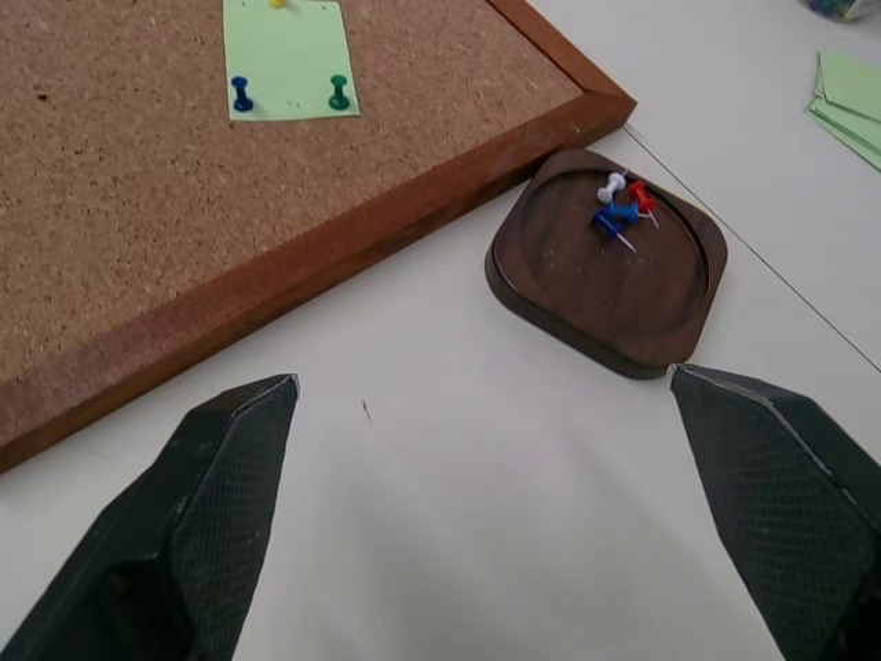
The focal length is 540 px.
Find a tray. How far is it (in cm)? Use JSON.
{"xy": [609, 263], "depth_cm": 21.5}
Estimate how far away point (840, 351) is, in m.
0.233
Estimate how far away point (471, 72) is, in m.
0.250
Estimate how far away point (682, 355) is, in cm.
20.1
